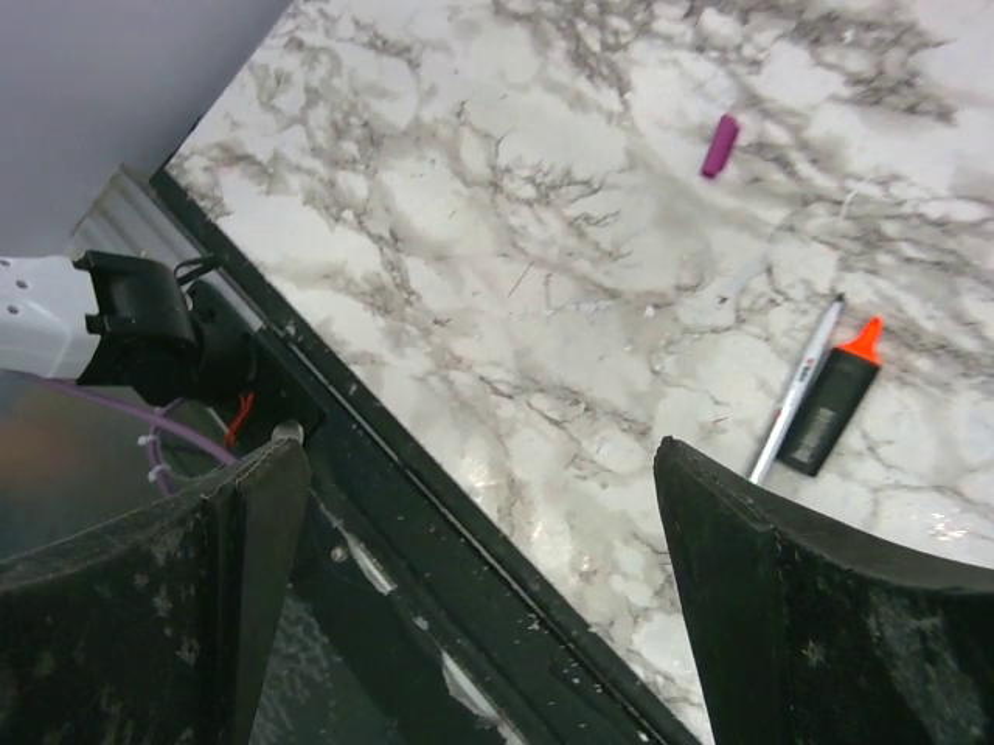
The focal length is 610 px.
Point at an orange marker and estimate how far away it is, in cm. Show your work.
Location: (850, 368)
Edges: (795, 469), (878, 316)
Size in the image = √((878 - 795)² + (469 - 316)²) = 174 px
Physical size ≈ 10.1 cm
Distance from the camera = focal length × physical size / size in the image = 610 × 10.1 / 174 = 35.4 cm
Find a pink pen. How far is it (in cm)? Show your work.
Location: (726, 131)
Edges: (709, 178), (732, 117)
Size in the image = √((732 - 709)² + (178 - 117)²) = 65 px
Physical size ≈ 4.4 cm
Distance from the camera = focal length × physical size / size in the image = 610 × 4.4 / 65 = 41.3 cm
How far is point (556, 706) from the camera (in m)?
0.377
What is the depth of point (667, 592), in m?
0.368
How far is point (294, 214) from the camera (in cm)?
53.6
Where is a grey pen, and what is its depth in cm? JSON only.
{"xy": [816, 348], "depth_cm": 35.8}
